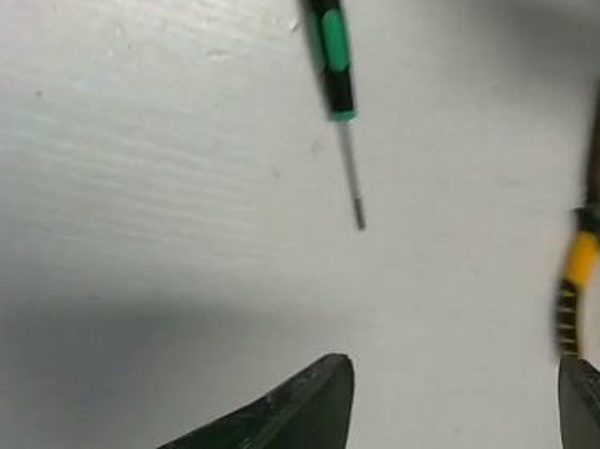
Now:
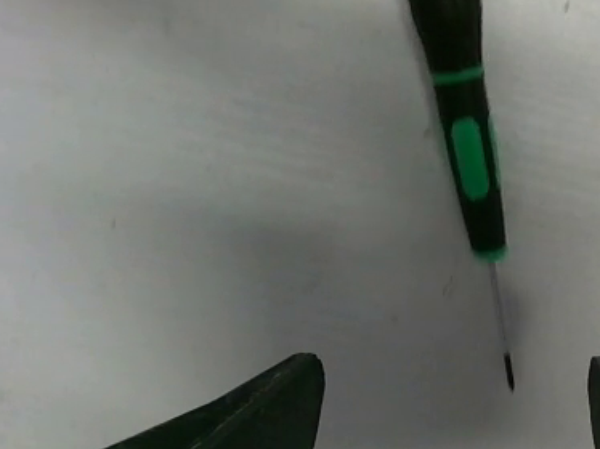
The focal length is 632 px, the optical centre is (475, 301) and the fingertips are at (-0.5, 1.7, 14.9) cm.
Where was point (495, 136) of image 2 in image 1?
[347, 26]
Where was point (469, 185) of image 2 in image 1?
[333, 60]
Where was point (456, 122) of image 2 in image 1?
[326, 12]
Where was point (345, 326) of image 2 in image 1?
[240, 184]
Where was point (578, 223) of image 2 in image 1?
[396, 97]
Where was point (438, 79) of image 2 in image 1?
out of view
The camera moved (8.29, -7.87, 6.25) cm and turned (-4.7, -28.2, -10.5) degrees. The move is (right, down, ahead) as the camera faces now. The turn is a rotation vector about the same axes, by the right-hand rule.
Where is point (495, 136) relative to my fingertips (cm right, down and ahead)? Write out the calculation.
In image 1: (347, 26)
Lens distortion: small
Without the rotation = (347, 26) rotated by (4.7, 28.2, 10.5) degrees = (729, -43)
Parallax in x = 729 - 495 = 234 px
Pixels from centre = 729 - 475 = 254 px
Depth = (focal length * move right - pixels from centre * move ahead) / parallax = (632 * 8.29 - 254 * 6.25) / 234 = (5239.28 - 1587.5) / 234 = 3651.78 / 234 = 15.6 cm
Right of the camera = (x - centre x) * depth / focal length = (495 - 475) * 15.6 / 632 = 0.5 cm
Down from the camera = (y - centre y) * depth / focal length = (136 - 301) * 15.6 / 632 = -4.1 cm
Offset = (right, down, depth) - fingertips = (0.5, -4.1, 15.6) - (-0.5, 1.7, 14.9) = (1.0, -5.8, 0.7) cm
Would closing now pinch that exact spot? no
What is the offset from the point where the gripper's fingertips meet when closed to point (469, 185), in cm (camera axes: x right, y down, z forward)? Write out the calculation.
In image 1: (333, 60)
Lens distortion: small
Without the rotation = (333, 60) rotated by (4.7, 28.2, 10.5) degrees = (706, -4)
Parallax in x = 706 - 469 = 237 px
Pixels from centre = 706 - 475 = 231 px
Depth = (focal length * move right - pixels from centre * move ahead) / parallax = (632 * 8.29 - 231 * 6.25) / 237 = (5239.28 - 1443.75) / 237 = 3795.53 / 237 = 16.0 cm
Right of the camera = (x - centre x) * depth / focal length = (469 - 475) * 16.0 / 632 = -0.2 cm
Down from the camera = (y - centre y) * depth / focal length = (185 - 301) * 16.0 / 632 = -2.9 cm
Offset = (right, down, depth) - fingertips = (-0.2, -2.9, 16.0) - (-0.5, 1.7, 14.9) = (0.3, -4.6, 1.1) cm
Would closing now pinch that exact spot? no
